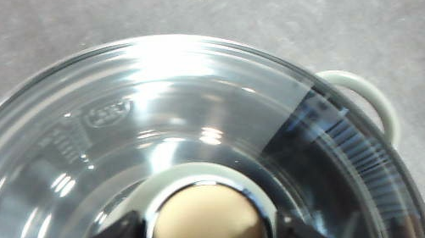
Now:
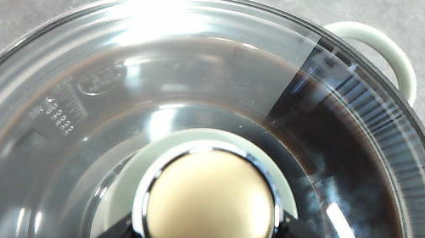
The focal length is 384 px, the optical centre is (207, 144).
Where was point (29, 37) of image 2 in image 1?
[43, 75]
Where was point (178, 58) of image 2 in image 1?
[178, 99]
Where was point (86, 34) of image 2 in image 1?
[95, 74]
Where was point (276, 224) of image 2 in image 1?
moved
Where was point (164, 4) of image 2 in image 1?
[168, 50]
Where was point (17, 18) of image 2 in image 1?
[31, 51]
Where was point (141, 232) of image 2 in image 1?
moved
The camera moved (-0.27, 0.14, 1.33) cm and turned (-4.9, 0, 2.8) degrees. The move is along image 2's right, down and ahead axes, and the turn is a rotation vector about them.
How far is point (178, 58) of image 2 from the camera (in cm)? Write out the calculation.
Same point in image 1: (178, 99)
Lens distortion: small
Corrected for the turn = (178, 99) rotated by (4.9, 0, -2.8) degrees = (175, 67)
Parallax in y = 67 − 58 = 9 px, too small to triangulate
Estimated depth ≈ 18.8 cm
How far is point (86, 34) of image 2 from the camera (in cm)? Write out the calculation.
Same point in image 1: (95, 74)
Lens distortion: small
Corrected for the turn = (95, 74) rotated by (4.9, 0, -2.8) degrees = (89, 45)
Parallax in y = 45 − 34 = 11 px
Pixels from centre = 45 − 144 = -99 px
Depth = (focal length × move down − pixels from centre × move ahead) / parallax = (384 × 0.14 − (-99) × 1.33) / 11 = (53.76 − (-131.67)) / 11 = 185.43 / 11 = 16.9 cm
